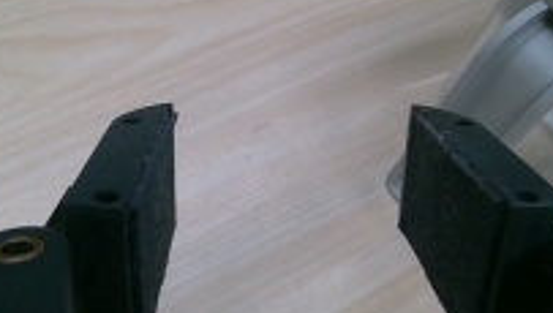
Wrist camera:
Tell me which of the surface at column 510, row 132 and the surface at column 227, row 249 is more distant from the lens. I think the surface at column 227, row 249.
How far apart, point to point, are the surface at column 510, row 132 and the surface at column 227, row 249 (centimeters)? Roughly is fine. Around 9 cm.
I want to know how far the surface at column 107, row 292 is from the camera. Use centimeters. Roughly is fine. The depth is 8 cm.
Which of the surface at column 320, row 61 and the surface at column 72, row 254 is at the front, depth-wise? It's the surface at column 72, row 254.
